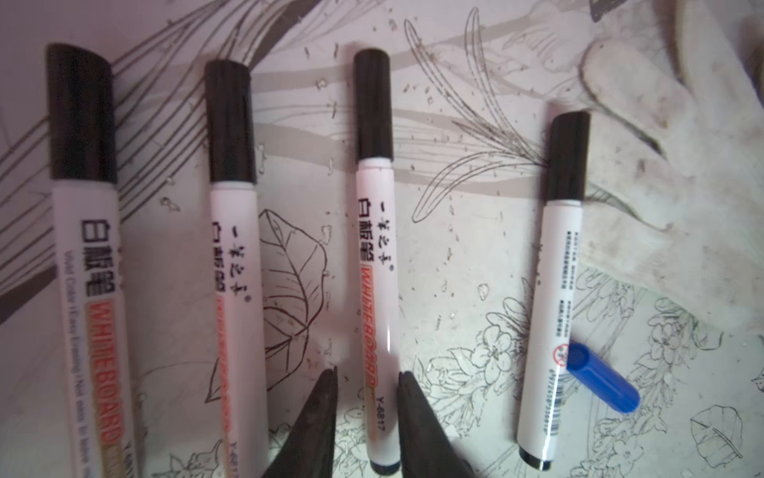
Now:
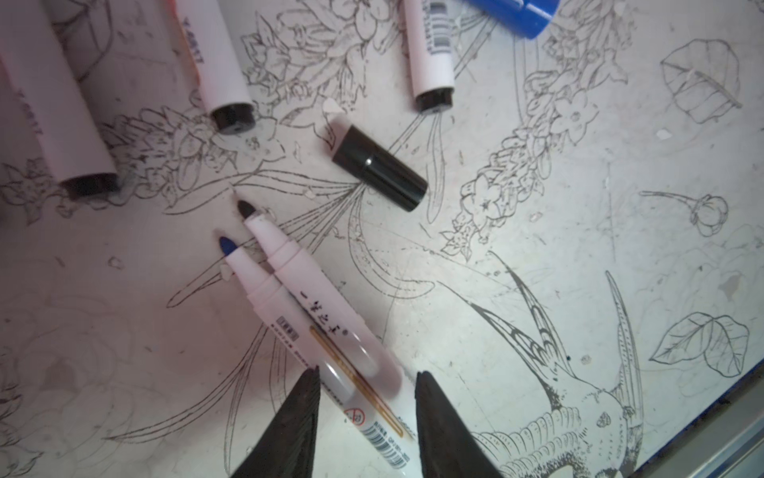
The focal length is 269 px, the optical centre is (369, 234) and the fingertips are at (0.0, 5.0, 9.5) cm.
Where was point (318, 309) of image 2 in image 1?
out of view
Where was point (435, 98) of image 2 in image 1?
[540, 463]
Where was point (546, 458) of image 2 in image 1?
out of view
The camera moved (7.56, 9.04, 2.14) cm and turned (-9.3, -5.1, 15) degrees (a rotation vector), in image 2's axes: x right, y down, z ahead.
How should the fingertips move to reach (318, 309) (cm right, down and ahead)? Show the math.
In image 1: out of view, so can't triangulate
Depth by eye ≈ 9.5 cm
Right of the camera ≈ -1.8 cm
Down from the camera ≈ 2.5 cm
Offset = (right, down, depth) - fingertips = (-1.8, 2.5, 9.5) - (0.0, 5.0, 9.5) = (-1.8, -2.5, 0.0) cm
Is that point where the fingertips would close? no
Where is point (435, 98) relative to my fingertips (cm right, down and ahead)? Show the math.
In image 1: (540, 463)
Lens distortion: small, but non-square pixels can throw off triangulation
Depth by eye ≈ 9.2 cm
Right of the camera ≈ 2.3 cm
Down from the camera ≈ -4.4 cm
Offset = (right, down, depth) - fingertips = (2.3, -4.4, 9.2) - (0.0, 5.0, 9.5) = (2.3, -9.4, -0.3) cm
Is that point where the fingertips would close? no
